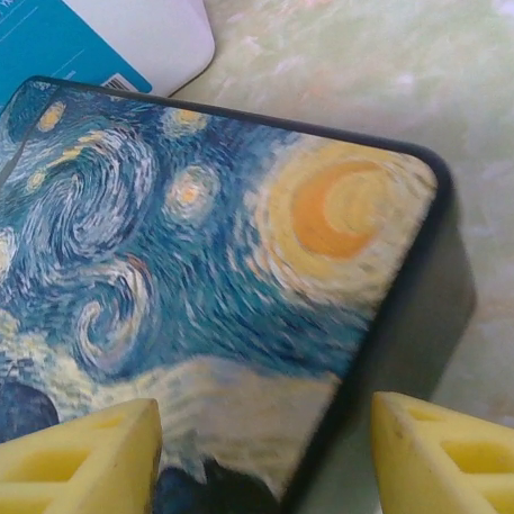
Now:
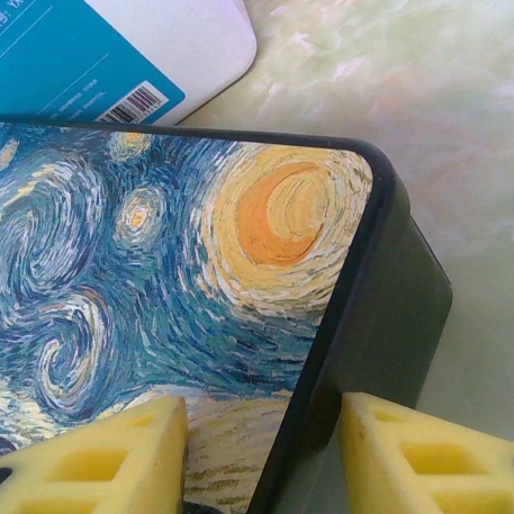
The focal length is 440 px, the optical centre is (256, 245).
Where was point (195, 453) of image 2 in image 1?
moved
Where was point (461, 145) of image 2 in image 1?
[368, 123]
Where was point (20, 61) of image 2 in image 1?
[9, 52]
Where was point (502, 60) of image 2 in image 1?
[402, 57]
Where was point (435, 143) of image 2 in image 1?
[350, 122]
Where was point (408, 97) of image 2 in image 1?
[332, 87]
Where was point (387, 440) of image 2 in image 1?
on the gripper
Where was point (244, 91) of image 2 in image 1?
[204, 85]
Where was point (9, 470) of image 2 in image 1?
on the gripper
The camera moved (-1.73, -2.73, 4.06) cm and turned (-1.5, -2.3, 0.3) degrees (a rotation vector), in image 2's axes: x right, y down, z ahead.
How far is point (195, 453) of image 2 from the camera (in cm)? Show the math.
Match in image 1: it moved, so can't triangulate
Depth ≈ 9.2 cm
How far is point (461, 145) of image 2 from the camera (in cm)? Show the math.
Match in image 1: (368, 123)
Lens distortion: small
Without the rotation = (368, 123) rotated by (1.5, 2.3, -0.3) degrees = (387, 108)
Disparity in x = 387 − 461 = -74 px
Pixels from centre = 387 − 256 = 131 px
Depth = (focal length × move right − pixels from centre × move ahead) / disparity = (440 × (-1.73) − 131 × 4.06) / (-74) = (-761.2 − 531.86) / (-74) = -1293.06 / (-74) = 17.5 cm
